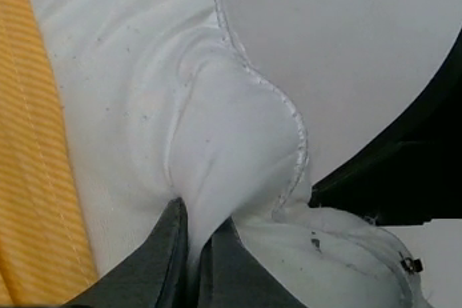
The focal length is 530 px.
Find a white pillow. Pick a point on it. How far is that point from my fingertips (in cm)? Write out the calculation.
Where the fingertips would meet: pixel (202, 211), depth ≈ 14.9 cm
White pillow: pixel (169, 111), depth ≈ 14.8 cm
Forward = object depth - fingertip depth = 14.8 - 14.9 = -0.1 cm
Right of the fingertips ≈ -0.9 cm
Down from the fingertips ≈ -2.8 cm
Distance = √(forward² + right² + down²) = √((-0.1)² + (-0.9)² + (-2.8)²) = 2.9 cm
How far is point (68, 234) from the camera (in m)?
0.163
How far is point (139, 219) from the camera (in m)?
0.155
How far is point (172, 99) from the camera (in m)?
0.149
